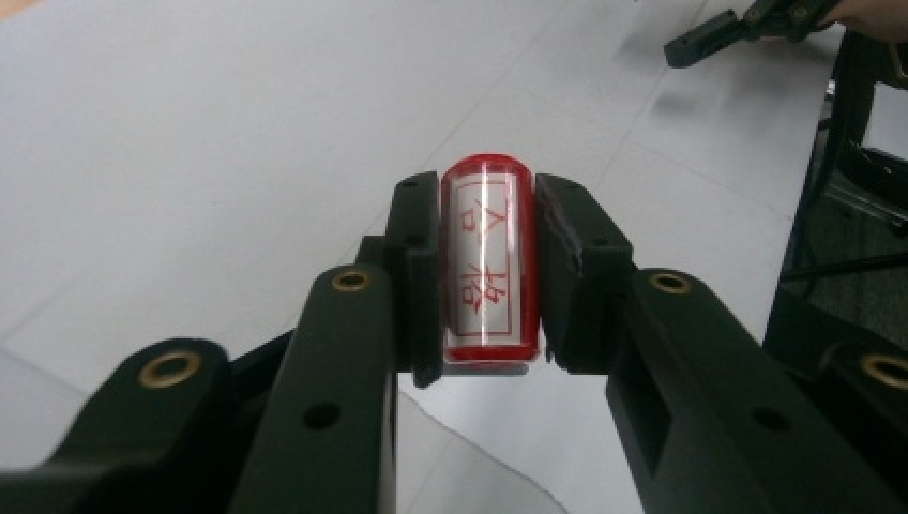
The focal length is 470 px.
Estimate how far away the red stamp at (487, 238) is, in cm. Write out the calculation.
True span ~ 4.7 cm
Opposite edges: (485, 154), (491, 362)
Apparent span = sqrt((491 - 485)**2 + (362 - 154)**2) = 208 px
Depth = focal length * true span / apparent span = 470 * 4.7 / 208 = 10.6 cm
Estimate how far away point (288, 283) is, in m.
0.228
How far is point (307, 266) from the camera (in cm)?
23.4
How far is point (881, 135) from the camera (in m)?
0.647
